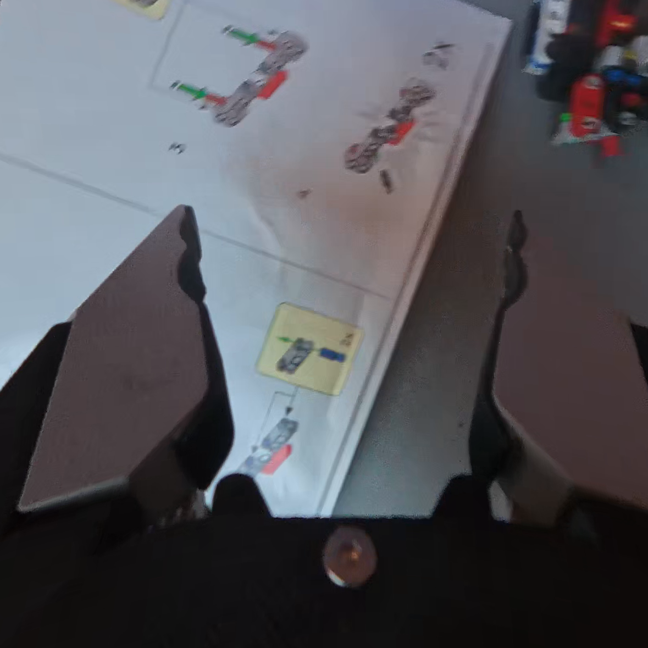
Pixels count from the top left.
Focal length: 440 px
Distance of the point at x=582, y=144 from camera < 30 centimeters? Return a boolean.
true
The point at x=232, y=45 vs the point at x=415, y=483: is the first one nearer the camera? Return a boolean.
true
Distance of the point at x=26, y=87 from the lens? (in cm)
16.9 centimeters.
In the actual world, the point at x=415, y=483 is how far from the point at x=232, y=45? (in cm)
About 20.1 centimeters, straight-line.
Quick one: depth of the point at x=297, y=224? (in cm)
About 17.7 centimeters.
I'd like the distance from the camera to the point at x=10, y=143. (in cm)
About 17.3 centimeters from the camera.
